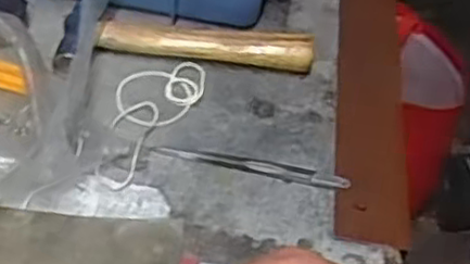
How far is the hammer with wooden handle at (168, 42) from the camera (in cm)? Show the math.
Edges: (63, 34), (314, 42)
True size ≈ 15.6 cm
Apparent size = √((314 - 63)² + (42 - 34)²) = 251 px
Focal length ≈ 750 px
Distance = focal length · true size / apparent size = 750 · 15.6 / 251 = 46.6 cm
